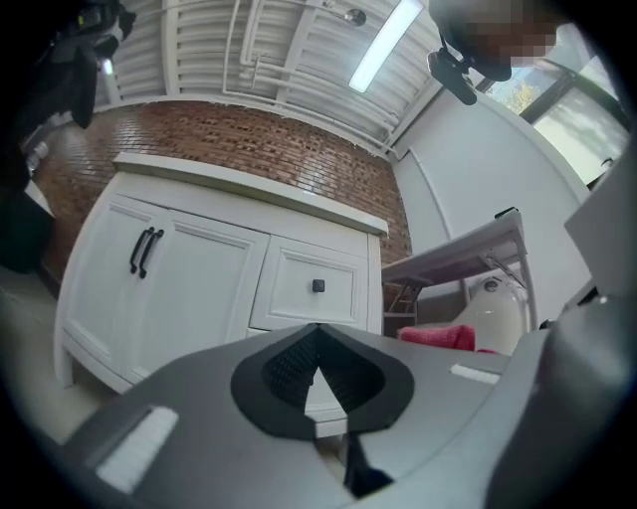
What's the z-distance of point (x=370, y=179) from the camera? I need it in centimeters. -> about 149.5 centimeters
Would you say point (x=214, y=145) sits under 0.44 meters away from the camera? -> no
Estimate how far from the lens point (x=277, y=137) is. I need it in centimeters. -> about 122.0 centimeters
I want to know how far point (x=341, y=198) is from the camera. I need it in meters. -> about 1.218 meters
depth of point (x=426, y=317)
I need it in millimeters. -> about 968 millimeters
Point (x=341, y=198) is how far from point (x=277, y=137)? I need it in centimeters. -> about 88.6 centimeters
